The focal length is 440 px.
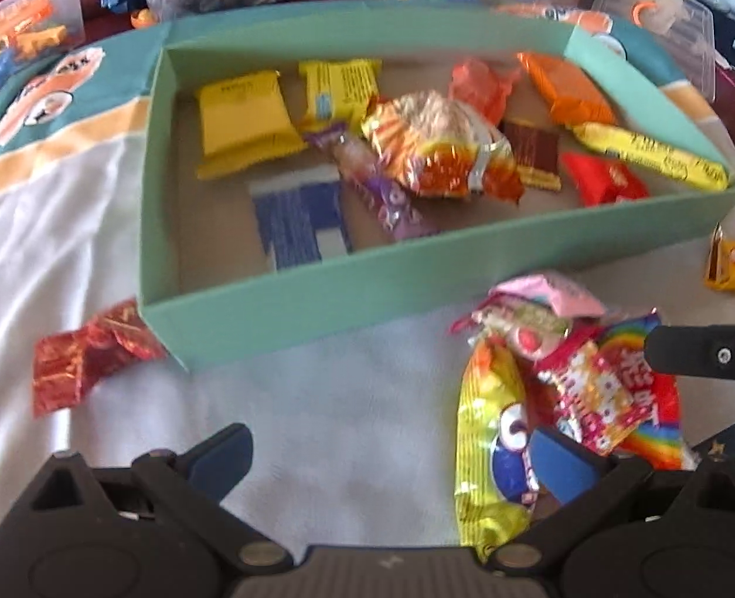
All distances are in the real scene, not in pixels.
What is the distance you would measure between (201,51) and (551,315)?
30.1 cm

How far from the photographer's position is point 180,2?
46.6 cm

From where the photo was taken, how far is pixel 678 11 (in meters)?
0.657

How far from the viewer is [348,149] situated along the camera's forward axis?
0.249 m

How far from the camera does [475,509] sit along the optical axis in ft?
0.512

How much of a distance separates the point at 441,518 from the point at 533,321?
0.309 feet

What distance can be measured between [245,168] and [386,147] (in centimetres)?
9.2

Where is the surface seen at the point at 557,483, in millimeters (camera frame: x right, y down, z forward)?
(54, 52, 107)

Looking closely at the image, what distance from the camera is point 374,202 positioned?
24.0cm

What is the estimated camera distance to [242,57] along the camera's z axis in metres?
0.292

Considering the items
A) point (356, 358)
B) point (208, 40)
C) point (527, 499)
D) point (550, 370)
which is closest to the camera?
point (527, 499)

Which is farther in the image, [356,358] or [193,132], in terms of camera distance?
[193,132]

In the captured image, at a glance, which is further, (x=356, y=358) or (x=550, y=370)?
(x=356, y=358)

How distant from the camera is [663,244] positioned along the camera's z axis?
0.822ft

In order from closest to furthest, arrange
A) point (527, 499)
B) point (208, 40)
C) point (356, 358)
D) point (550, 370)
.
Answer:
1. point (527, 499)
2. point (550, 370)
3. point (356, 358)
4. point (208, 40)

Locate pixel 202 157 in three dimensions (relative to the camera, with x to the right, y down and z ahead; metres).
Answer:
(-0.113, -0.097, 0.272)

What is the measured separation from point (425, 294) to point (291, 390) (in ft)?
0.251

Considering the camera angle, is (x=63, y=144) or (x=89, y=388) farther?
(x=63, y=144)

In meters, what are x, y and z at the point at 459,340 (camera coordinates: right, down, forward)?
(0.045, 0.020, 0.211)

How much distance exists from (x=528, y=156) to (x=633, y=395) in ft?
0.585

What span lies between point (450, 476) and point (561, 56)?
1.359 feet

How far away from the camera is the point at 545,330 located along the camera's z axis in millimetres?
178

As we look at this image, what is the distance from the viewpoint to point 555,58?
0.343 meters
